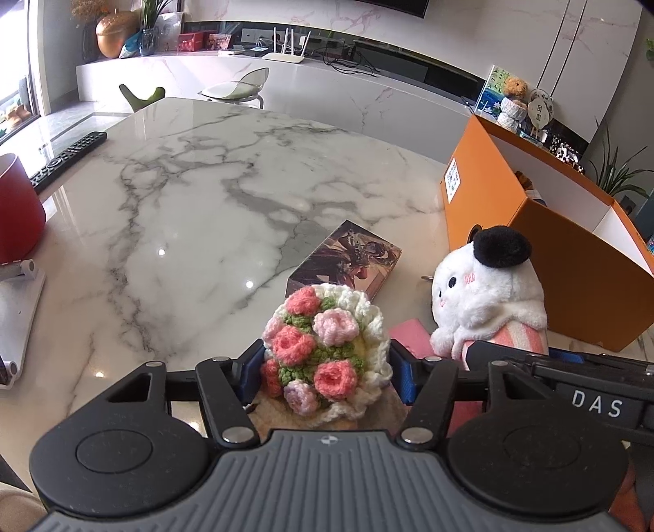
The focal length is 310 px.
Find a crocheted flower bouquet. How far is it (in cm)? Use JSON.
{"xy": [325, 340], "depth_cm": 11.4}
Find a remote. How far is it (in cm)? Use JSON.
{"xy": [94, 139], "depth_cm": 31.8}
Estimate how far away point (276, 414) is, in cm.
11.0
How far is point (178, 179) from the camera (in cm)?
30.0
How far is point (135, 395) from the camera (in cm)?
7.5
